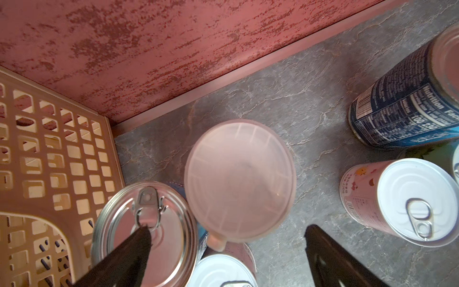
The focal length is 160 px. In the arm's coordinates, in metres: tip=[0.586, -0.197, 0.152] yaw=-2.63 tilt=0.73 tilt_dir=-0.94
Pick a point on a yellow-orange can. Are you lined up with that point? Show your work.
Yellow-orange can: at (239, 181)
Spot straight below the gripper: (227, 233)
Offset right in the picture ≈ 0.008 m
Offset up in the picture ≈ 0.028 m
Picture right, in the arm's axes = (cos(yaw), sin(yaw)) = (cos(-2.63), sin(-2.63)) = (-0.872, -0.490)
Picture up, in the arm's axes = (-sin(yaw), cos(yaw)) = (0.490, -0.872)
Move = offset right · picture right + offset up · picture up = 0.008 · (-0.872, -0.490) + 0.028 · (0.490, -0.872) = (0.007, -0.028) m
Target = tip + move = (0.586, -0.197) + (0.007, -0.028) = (0.593, -0.225) m
Length of the move = √(0.007² + (-0.028)²) = 0.029 m
Lined up (within 0.02 m)? 0.029 ≥ 0.02, so no
